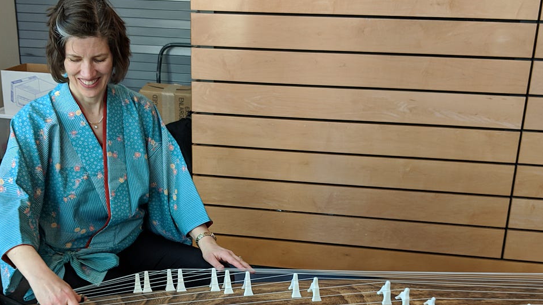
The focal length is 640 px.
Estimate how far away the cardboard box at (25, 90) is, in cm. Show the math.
Edges: (1, 83), (57, 83)
Physical size ≈ 31.7 cm
Apparent size = 57 − 1 = 56 px
Distance = focal length × physical size ÷ apparent size = 640 × 31.7 ÷ 56 = 362.3 cm
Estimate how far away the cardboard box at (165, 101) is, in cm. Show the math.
Edges: (139, 91), (191, 91)
Physical size ≈ 28.9 cm
Apparent size = 191 − 139 = 52 px
Distance = focal length × physical size ÷ apparent size = 640 × 28.9 ÷ 52 = 355.7 cm
